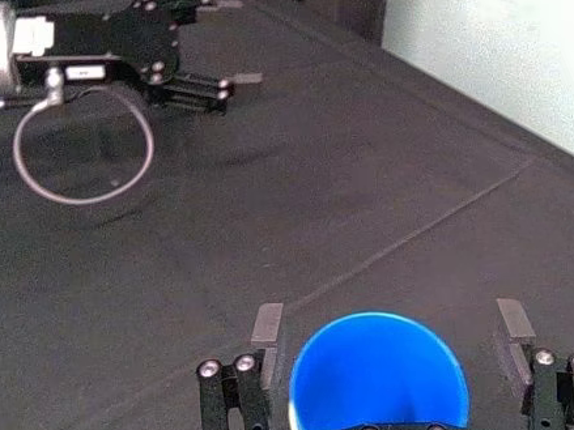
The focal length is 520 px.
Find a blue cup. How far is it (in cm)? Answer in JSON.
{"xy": [373, 367], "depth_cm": 22.3}
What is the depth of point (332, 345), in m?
0.208
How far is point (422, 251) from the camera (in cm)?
37.1
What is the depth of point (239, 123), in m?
0.489
